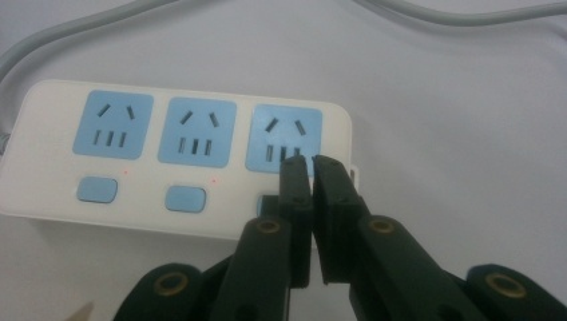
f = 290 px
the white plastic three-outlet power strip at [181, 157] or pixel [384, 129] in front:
The white plastic three-outlet power strip at [181, 157]
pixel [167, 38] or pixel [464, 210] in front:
Pixel [464, 210]
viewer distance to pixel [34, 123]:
143 mm
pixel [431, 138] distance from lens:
172 mm
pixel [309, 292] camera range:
150 mm
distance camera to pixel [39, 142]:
140 mm
